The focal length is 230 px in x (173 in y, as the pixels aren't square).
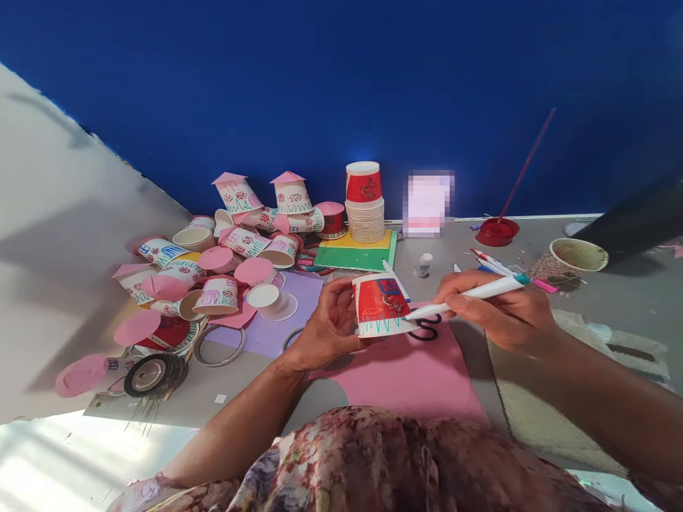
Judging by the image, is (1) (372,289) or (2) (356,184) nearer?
(1) (372,289)

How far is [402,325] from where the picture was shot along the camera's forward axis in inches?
9.15

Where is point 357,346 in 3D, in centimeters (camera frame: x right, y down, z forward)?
(1.8, 13.6, 25.5)

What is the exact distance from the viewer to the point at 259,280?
39.0cm

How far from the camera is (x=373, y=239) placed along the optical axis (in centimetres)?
46.5

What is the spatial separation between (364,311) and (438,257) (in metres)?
0.27

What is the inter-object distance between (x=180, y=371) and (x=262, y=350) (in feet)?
0.39

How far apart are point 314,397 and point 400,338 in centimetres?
16.2

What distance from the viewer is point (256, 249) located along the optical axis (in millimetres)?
414

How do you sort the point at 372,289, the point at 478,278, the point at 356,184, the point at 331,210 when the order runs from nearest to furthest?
the point at 478,278
the point at 372,289
the point at 356,184
the point at 331,210

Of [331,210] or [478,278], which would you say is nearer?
[478,278]

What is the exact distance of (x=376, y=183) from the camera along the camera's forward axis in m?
0.37

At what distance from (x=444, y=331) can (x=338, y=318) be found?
173mm

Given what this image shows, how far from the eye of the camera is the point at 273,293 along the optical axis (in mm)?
350

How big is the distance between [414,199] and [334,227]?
17.0 cm

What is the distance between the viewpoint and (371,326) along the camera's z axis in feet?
0.77

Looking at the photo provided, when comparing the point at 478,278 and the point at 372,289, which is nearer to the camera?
the point at 478,278

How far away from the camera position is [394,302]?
9.65 inches

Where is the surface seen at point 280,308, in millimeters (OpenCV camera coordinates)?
(-100, 114, 369)

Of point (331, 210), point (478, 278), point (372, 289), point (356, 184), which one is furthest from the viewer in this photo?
point (331, 210)

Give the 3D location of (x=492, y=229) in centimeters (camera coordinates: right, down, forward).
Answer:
(29.1, -6.7, 44.0)

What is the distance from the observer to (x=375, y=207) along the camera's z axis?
423mm

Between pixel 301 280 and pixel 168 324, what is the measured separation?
0.23 metres
